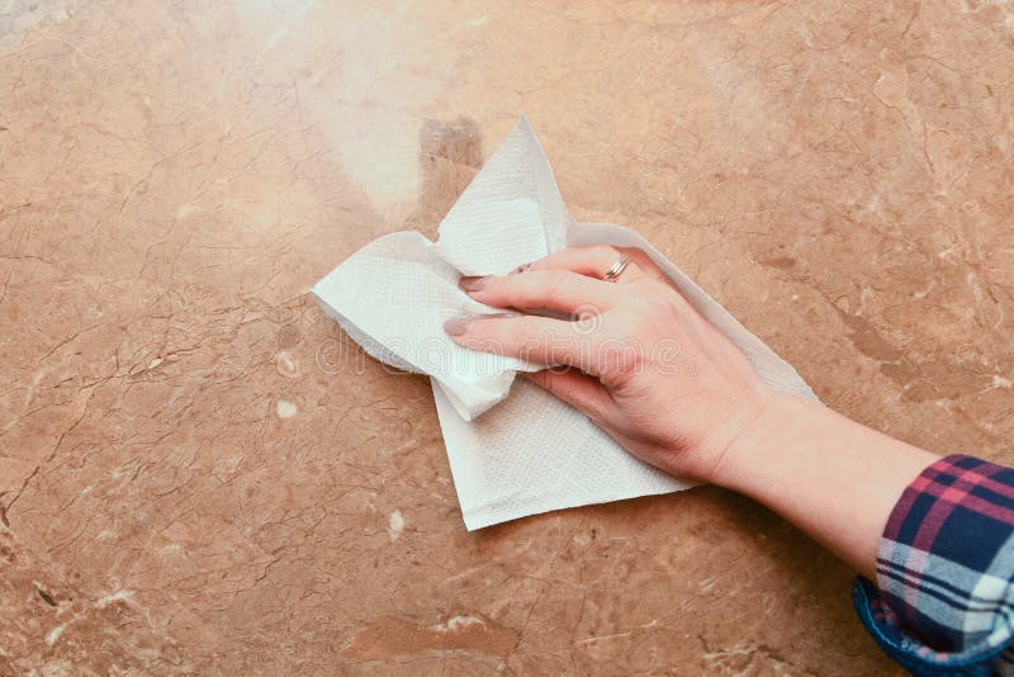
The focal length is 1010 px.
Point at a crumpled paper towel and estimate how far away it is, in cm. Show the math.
Position in the image: (469, 380)
Edge pixels: (416, 232), (617, 498)
Span in pixels = √((617 − 416)² + (498 − 232)²) = 333 px
True span ≈ 16.0 cm
Depth = focal length × true span ÷ span in pixels = 1010 × 16.0 ÷ 333 = 48.5 cm
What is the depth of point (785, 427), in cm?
47.1
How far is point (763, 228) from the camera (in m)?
0.51
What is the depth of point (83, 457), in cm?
48.7
